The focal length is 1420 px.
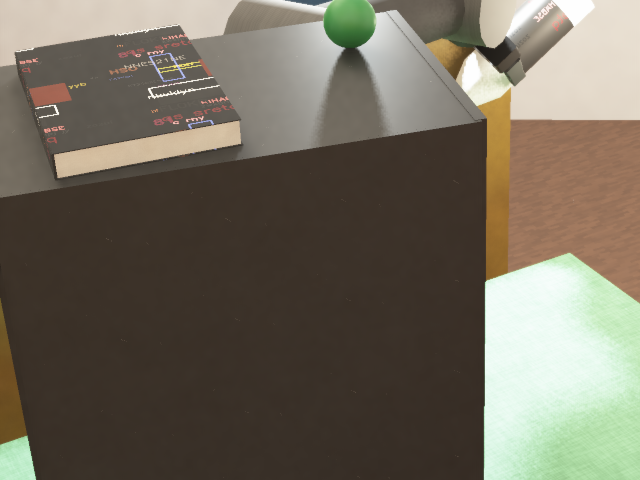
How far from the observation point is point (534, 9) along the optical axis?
2041 millimetres

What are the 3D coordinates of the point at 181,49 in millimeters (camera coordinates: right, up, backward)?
(-133, 183, -1371)

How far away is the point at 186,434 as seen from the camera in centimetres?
134.5

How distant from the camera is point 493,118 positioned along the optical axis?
218.1cm

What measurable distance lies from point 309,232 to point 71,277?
0.21m

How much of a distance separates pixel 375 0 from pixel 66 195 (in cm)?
60.1

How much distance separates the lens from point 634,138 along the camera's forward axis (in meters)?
4.46

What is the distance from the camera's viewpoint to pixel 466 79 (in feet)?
6.76

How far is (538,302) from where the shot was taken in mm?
2016

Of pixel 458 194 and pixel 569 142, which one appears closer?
pixel 458 194

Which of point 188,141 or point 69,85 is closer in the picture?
point 188,141

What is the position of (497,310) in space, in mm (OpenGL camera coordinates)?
(250, -99, -2004)

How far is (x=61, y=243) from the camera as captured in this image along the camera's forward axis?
1.22m

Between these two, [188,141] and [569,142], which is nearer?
[188,141]

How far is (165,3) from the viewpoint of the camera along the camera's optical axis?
14.959 ft

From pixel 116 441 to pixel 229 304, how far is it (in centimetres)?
17.4

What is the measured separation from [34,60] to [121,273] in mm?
256
